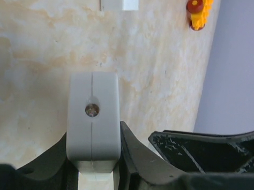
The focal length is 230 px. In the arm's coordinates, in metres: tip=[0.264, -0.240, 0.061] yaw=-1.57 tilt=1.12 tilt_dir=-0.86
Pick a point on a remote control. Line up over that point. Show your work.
Remote control: at (93, 97)
Going straight down, the gripper lands at: (47, 114)
Offset right in the image ≈ -0.041 m, after correcting for the viewing angle (in raw pixels, the point is right of the landing spot)
Offset up in the image ≈ 0.032 m
Image right, in the arm's axes = (cos(yaw), sin(yaw)) = (cos(-1.57), sin(-1.57)) = (0.001, -1.000)
Image up, in the arm's axes = (-sin(yaw), cos(yaw)) = (1.000, 0.001)
Move = offset right · image right + offset up · image up = -0.041 · (0.001, -1.000) + 0.032 · (1.000, 0.001) = (0.032, 0.041) m
Goal = tip + move = (0.264, -0.240) + (0.032, 0.041) = (0.296, -0.199) m
Distance to move = √(0.032² + 0.041²) = 0.052 m
Lined up before the move (within 0.02 m)? 0.052 ≥ 0.02, so no
